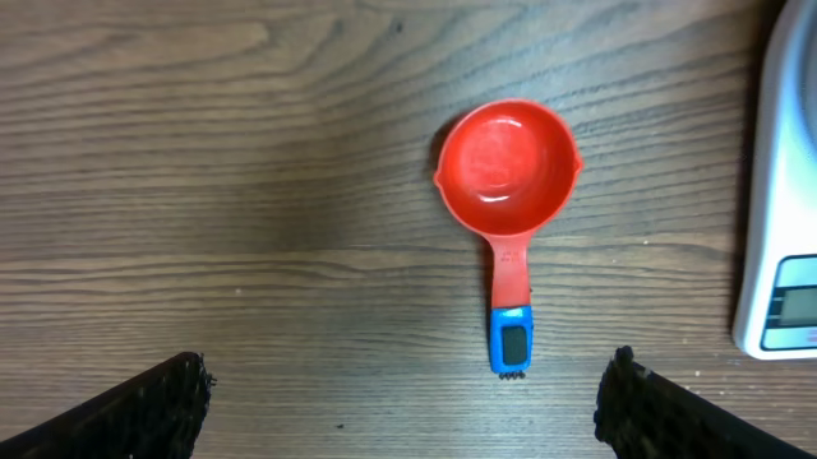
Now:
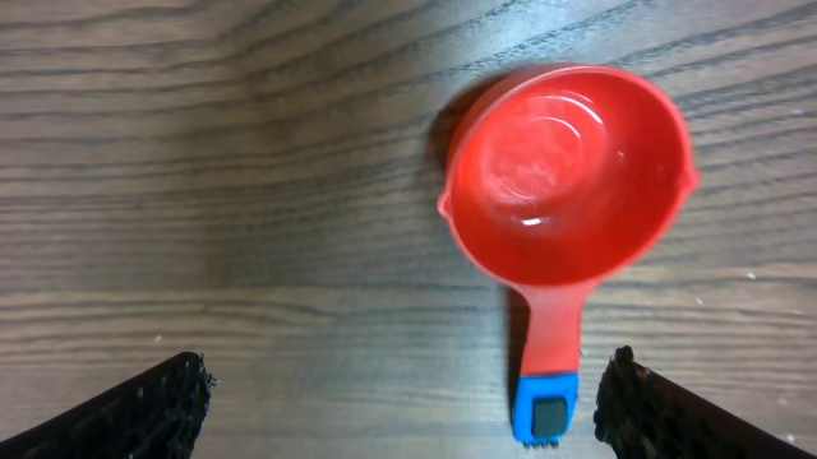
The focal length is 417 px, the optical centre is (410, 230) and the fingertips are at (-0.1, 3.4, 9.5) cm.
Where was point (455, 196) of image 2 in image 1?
[444, 176]
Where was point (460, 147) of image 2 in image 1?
[445, 147]
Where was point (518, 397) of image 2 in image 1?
[492, 329]
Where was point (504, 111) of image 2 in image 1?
[471, 128]
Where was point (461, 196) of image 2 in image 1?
[448, 178]
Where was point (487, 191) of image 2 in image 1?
[466, 180]
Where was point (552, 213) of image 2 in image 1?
[508, 194]
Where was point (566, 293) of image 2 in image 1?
[516, 241]
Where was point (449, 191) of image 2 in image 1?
[440, 171]
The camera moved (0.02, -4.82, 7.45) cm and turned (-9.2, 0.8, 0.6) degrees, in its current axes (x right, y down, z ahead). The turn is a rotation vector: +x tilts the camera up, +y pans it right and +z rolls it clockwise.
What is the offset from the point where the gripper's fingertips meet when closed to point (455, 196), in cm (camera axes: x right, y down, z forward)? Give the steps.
Same point in image 1: (444, 176)
Lens distortion: small
Corrected for the turn = (444, 176) rotated by (9.2, -0.8, -0.6) degrees = (438, 106)
Parallax in y = 106 - 196 = -90 px
Pixels from centre = 106 - 230 = -124 px
Depth = (focal length * move down - pixels from centre * move ahead) / parallax = (417 * (-4.82) - (-124) * 7.45) / (-90) = (-2009.94 - (-923.8)) / (-90) = -1086.14 / (-90) = 12.1 cm
Right of the camera = (x - centre x) * depth / focal length = (455 - 410) * 12.1 / 417 = 1.3 cm
Down from the camera = (y - centre y) * depth / focal length = (196 - 230) * 12.1 / 417 = -1.0 cm
Offset = (right, down, depth) - fingertips = (1.3, -1.0, 12.1) - (-0.1, 3.4, 9.5) = (1.4, -4.4, 2.6) cm
If I closed now, would that point be between the fingertips? no
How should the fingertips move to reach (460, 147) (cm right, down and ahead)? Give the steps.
Same point in image 1: (445, 147)
Lens distortion: small
Corrected for the turn = (445, 147) rotated by (9.2, -0.8, -0.6) degrees = (439, 74)
Parallax in y = 74 - 147 = -73 px
Pixels from centre = 74 - 230 = -156 px
Depth = (focal length * move down - pixels from centre * move ahead) / parallax = (417 * (-4.82) - (-156) * 7.45) / (-73) = (-2009.94 - (-1162.2)) / (-73) = -847.74 / (-73) = 11.6 cm
Right of the camera = (x - centre x) * depth / focal length = (460 - 410) * 11.6 / 417 = 1.4 cm
Down from the camera = (y - centre y) * depth / focal length = (147 - 230) * 11.6 / 417 = -2.3 cm
Offset = (right, down, depth) - fingertips = (1.4, -2.3, 11.6) - (-0.1, 3.4, 9.5) = (1.5, -5.7, 2.1) cm
If I closed now, would that point be between the fingertips? no
